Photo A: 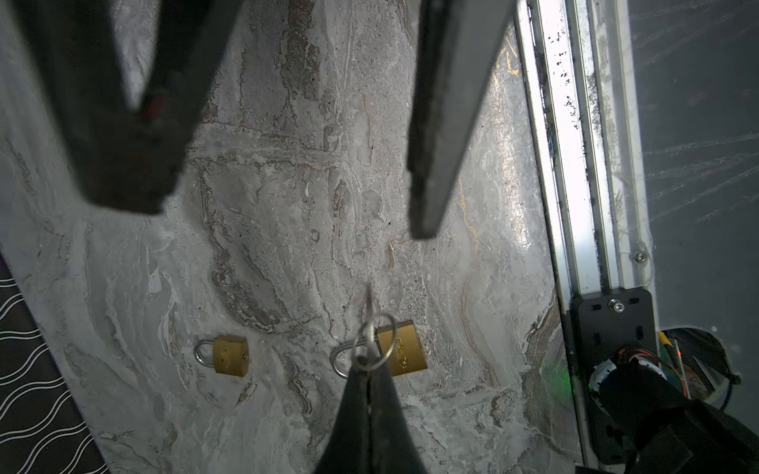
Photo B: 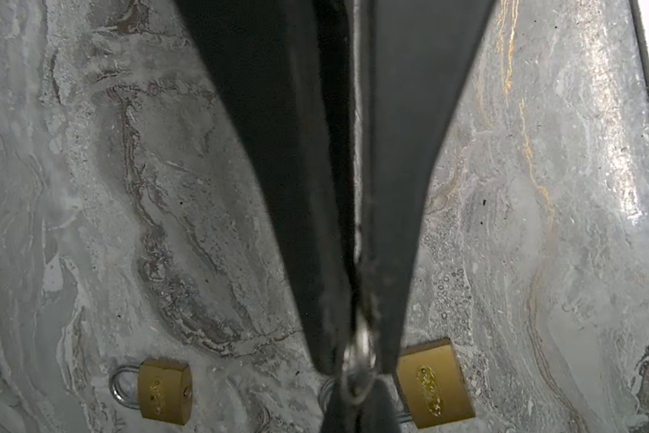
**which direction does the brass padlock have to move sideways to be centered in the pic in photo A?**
right

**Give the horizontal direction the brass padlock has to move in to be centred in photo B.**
left

